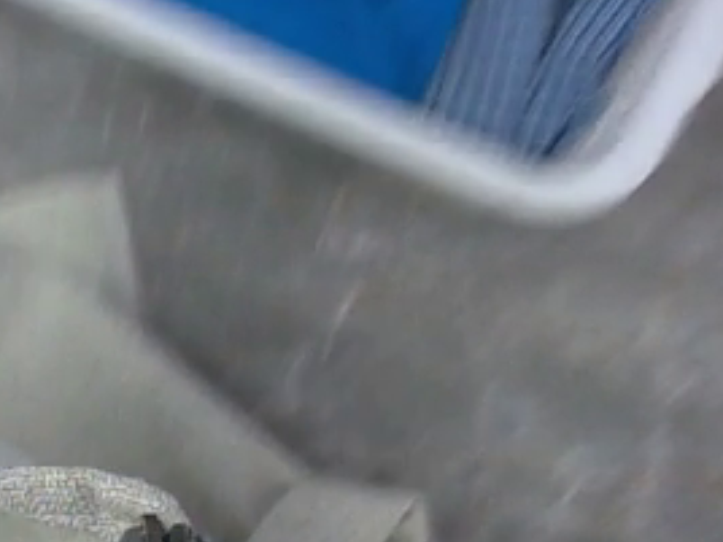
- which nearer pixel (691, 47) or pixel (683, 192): Pixel (691, 47).
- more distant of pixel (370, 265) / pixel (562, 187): Pixel (370, 265).
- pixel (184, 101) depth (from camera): 0.476 metres.
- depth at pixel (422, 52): 0.419 metres.
